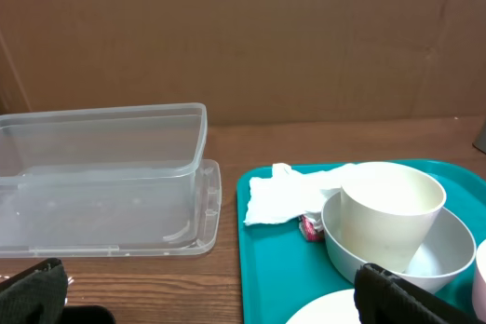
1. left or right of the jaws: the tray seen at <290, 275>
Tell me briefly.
Easy: right.
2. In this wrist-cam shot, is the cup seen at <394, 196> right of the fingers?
Yes
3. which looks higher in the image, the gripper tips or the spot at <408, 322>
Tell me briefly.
The gripper tips are higher in the image.
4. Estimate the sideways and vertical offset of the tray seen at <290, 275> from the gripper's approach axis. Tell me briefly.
You'd move 7.5 centimetres right and 14.5 centimetres down.
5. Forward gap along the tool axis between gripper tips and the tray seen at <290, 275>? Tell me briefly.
About 14.3 centimetres, forward only.
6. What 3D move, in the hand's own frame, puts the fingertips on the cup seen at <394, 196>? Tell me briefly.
You'd move 16.0 centimetres right, 6.6 centimetres down and 15.6 centimetres forward.
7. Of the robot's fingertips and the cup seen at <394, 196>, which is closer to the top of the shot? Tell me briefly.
The cup seen at <394, 196> is closer to the top edge than the robot's fingertips.
